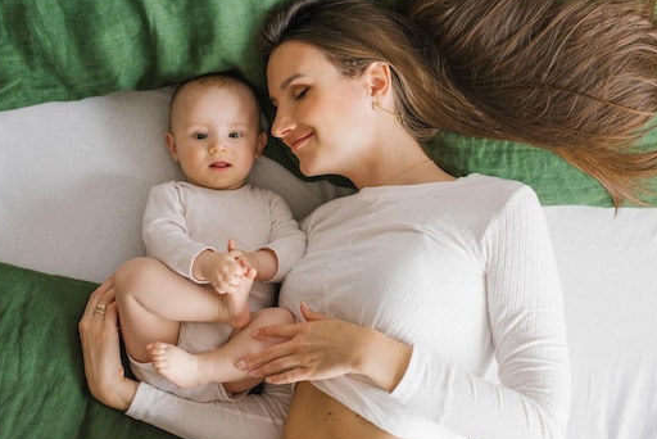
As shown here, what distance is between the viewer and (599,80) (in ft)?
5.14

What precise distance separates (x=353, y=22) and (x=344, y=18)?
2 cm

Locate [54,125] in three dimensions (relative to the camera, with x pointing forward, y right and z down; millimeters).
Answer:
(1642, -590, -203)

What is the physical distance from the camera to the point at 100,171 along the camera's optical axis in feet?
5.39

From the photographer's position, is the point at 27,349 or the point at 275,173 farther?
the point at 275,173

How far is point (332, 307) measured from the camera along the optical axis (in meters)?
1.40

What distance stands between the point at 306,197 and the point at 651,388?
2.77 feet

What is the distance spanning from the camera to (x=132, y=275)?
1.43 metres

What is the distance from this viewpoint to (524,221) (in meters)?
1.37

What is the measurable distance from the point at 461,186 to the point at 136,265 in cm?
63

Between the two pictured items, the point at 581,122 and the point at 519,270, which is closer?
the point at 519,270

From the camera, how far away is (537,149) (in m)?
1.62

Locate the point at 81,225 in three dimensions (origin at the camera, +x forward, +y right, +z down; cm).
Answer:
(161, -52, 1)

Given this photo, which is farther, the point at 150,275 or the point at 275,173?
the point at 275,173

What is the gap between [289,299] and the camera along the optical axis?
149cm

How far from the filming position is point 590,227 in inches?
67.4

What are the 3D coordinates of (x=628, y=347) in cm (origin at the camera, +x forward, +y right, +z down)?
(166, 64, 27)

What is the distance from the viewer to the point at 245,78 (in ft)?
5.37

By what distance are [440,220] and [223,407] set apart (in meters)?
0.55

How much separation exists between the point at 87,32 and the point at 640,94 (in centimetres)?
112

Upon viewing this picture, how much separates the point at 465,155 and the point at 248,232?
1.57ft
